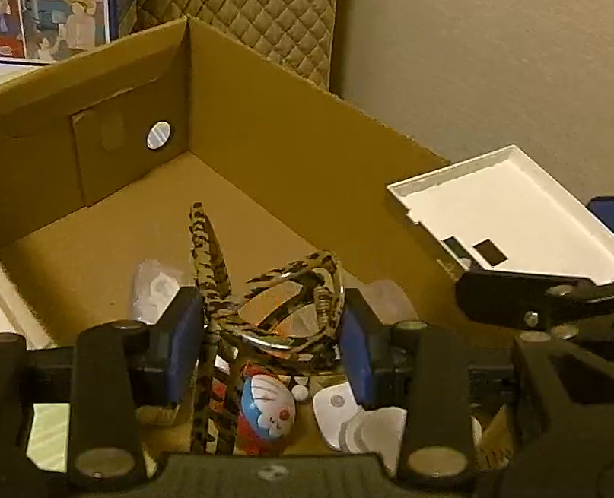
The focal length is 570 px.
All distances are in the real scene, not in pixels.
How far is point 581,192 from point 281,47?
489 millimetres

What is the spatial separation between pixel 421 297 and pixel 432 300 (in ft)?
0.036

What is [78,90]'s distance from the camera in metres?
0.347

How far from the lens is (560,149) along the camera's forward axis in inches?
28.71

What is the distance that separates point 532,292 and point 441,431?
0.359 feet

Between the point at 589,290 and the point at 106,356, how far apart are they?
0.415 feet

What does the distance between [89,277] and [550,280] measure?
0.311 m

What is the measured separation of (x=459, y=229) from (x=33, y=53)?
0.509m

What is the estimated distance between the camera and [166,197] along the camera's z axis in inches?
17.38

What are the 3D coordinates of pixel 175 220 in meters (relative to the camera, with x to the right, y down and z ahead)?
(-0.100, -0.021, 0.427)

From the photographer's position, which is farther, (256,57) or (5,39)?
(5,39)

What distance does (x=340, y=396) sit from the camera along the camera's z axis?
33.1 cm

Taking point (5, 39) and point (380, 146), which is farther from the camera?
point (5, 39)

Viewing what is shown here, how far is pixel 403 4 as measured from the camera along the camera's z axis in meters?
0.820

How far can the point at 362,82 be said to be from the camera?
96.6 centimetres

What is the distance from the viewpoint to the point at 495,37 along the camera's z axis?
2.390 ft

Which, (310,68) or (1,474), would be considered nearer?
(1,474)

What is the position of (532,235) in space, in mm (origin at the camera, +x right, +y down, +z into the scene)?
(97, -4, 232)

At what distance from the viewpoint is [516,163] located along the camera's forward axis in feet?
0.862

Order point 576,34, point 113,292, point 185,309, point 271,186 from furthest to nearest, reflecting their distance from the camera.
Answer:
1. point 576,34
2. point 271,186
3. point 113,292
4. point 185,309

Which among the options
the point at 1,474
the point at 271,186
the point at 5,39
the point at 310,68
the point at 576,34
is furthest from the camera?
the point at 310,68

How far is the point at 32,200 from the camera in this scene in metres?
0.373

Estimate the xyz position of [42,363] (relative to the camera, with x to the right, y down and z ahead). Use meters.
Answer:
(-0.047, 0.022, 0.093)
